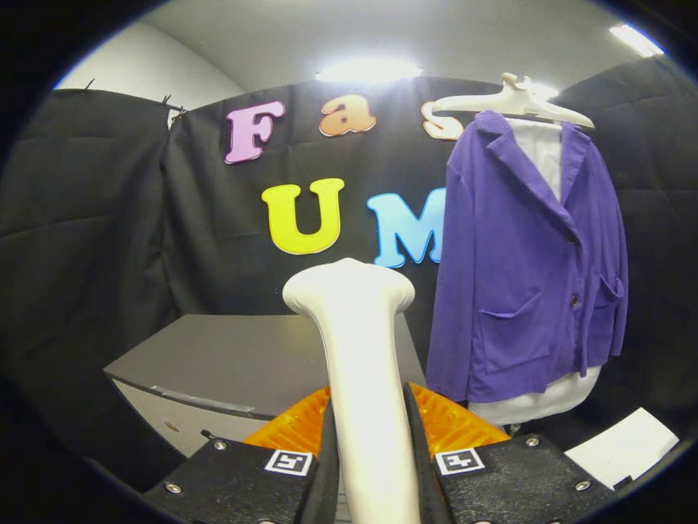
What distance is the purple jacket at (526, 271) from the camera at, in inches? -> 14.4 in
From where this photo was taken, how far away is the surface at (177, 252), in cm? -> 91.4 cm
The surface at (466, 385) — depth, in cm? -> 41.2 cm
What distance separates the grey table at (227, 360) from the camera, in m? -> 0.347 m
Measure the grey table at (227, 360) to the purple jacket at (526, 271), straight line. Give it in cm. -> 49.3 cm
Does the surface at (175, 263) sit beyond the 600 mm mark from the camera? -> yep
